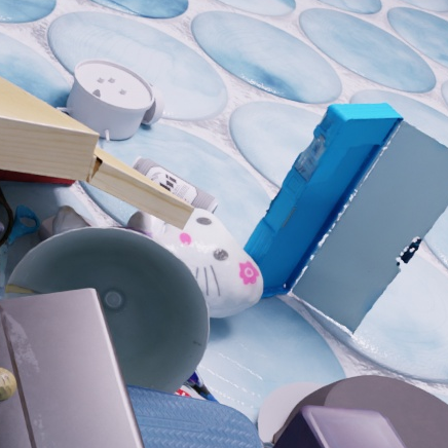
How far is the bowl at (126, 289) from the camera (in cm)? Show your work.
Opposite edges: (38, 242), (195, 370)
True size ≈ 17.5 cm
Apparent size = √((195 - 38)² + (370 - 242)²) = 203 px
Focal length ≈ 940 px
Distance = focal length · true size / apparent size = 940 · 17.5 / 203 = 81.0 cm
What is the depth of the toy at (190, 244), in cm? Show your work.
Opposite edges: (61, 208), (253, 305)
True size ≈ 21.4 cm
Apparent size = √((253 - 61)² + (305 - 208)²) = 215 px
Distance = focal length · true size / apparent size = 940 · 21.4 / 215 = 93.6 cm
